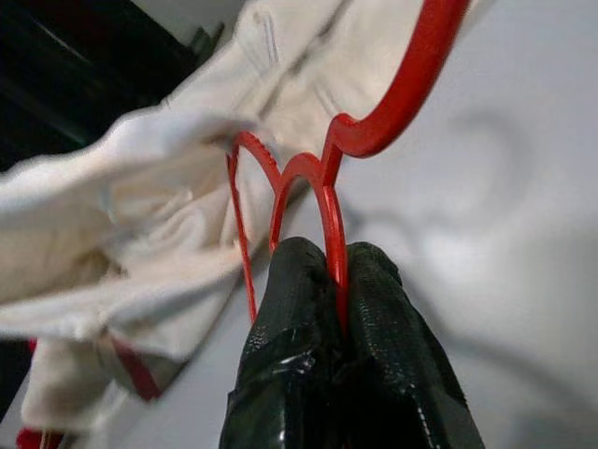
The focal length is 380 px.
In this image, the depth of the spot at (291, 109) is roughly 31.7cm.
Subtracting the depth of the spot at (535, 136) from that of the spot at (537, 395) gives -4.1cm.
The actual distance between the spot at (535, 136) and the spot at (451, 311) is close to 7.8cm.
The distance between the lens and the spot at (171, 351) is 24.8cm.
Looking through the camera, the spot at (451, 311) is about 14.0cm away.
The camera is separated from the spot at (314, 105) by 29.2cm.
